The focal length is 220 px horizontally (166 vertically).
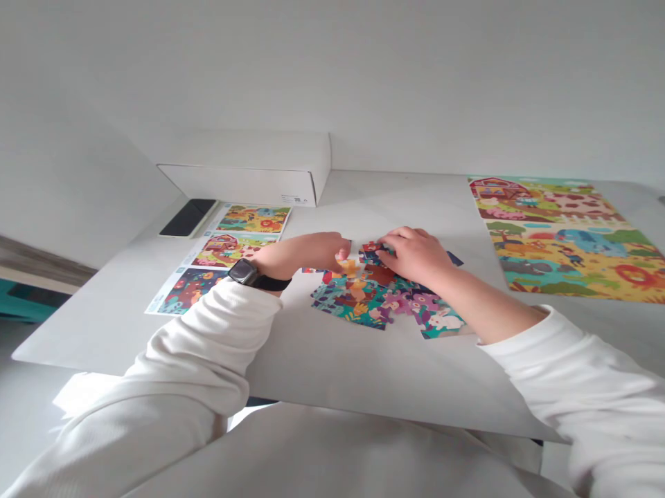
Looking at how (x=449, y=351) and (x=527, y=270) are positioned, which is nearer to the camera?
(x=449, y=351)

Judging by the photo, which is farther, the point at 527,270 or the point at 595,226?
the point at 595,226

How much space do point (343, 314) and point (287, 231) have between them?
0.899 feet

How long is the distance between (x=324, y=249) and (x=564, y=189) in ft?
2.338

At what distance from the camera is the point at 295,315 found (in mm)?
367

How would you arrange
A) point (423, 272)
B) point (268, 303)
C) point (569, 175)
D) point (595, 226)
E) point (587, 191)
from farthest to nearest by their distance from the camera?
point (569, 175), point (587, 191), point (595, 226), point (423, 272), point (268, 303)

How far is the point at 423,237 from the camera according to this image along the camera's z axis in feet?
1.145

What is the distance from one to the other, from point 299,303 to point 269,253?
0.496 feet

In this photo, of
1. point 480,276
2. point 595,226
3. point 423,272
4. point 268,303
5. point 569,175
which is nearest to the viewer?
point 268,303

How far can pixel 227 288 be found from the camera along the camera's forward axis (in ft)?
0.872

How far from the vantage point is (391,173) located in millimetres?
692

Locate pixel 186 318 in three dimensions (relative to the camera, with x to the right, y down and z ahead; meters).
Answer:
(-0.175, 0.110, 0.261)

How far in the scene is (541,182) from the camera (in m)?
0.601

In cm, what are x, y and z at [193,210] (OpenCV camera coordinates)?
(-39.1, -14.2, 62.9)

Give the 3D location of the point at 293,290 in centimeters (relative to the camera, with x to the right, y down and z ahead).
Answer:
(-7.2, 10.1, 39.7)

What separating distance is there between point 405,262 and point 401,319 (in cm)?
12.7

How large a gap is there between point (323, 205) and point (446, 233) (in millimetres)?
304

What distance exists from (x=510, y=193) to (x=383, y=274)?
480 millimetres

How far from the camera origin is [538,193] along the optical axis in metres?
0.569

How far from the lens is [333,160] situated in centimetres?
69.1

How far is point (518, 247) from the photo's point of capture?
44.6 centimetres

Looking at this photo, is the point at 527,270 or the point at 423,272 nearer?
the point at 423,272

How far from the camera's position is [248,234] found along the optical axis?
0.504m
